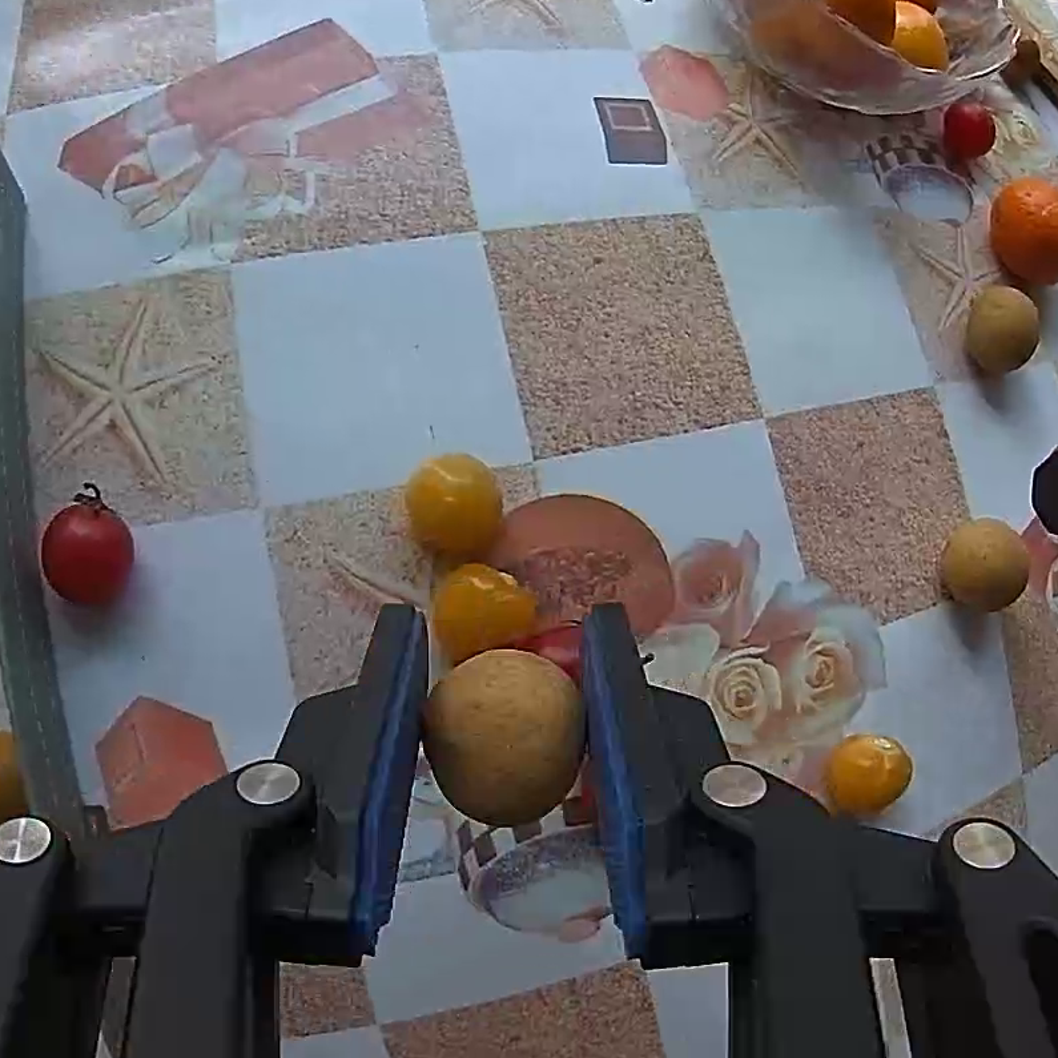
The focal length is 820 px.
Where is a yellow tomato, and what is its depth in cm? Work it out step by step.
Position in the image: (455, 502)
Edges: (453, 454), (453, 556)
Span in pixels = 556 − 454 = 102 px
Physical span ≈ 2.3 cm
Distance from the camera = focal length × physical span / span in pixels = 820 × 2.3 / 102 = 18.5 cm
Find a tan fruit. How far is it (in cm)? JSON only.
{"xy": [507, 712], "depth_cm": 9.9}
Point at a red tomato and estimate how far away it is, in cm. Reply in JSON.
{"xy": [85, 550], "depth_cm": 15.7}
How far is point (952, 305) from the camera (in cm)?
24.3
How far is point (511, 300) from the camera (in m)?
0.21
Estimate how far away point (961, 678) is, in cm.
20.4
